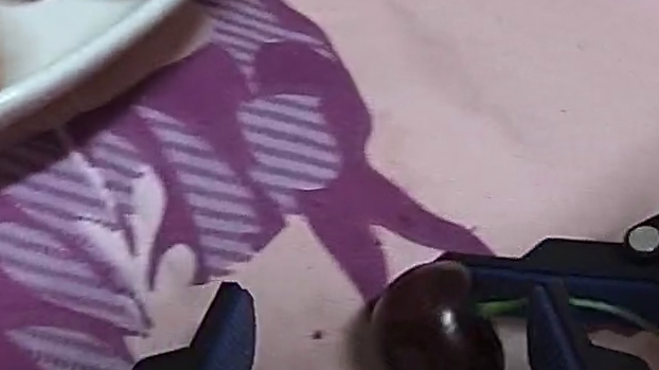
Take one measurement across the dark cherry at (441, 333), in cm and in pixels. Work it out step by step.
Actual size ≈ 2.3 cm
Opposite edges: (381, 363), (482, 313)
Apparent size = √((482 − 381)² + (363 − 313)²) = 113 px
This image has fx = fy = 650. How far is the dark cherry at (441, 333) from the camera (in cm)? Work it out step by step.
Depth = focal length × actual size / apparent size = 650 × 2.3 / 113 = 13.2 cm
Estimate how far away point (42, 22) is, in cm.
15.8
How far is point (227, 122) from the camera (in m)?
0.166
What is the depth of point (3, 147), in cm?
14.1
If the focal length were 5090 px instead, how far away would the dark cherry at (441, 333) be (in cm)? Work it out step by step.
Depth = focal length × actual size / apparent size = 5090 × 2.3 / 113 = 103.6 cm
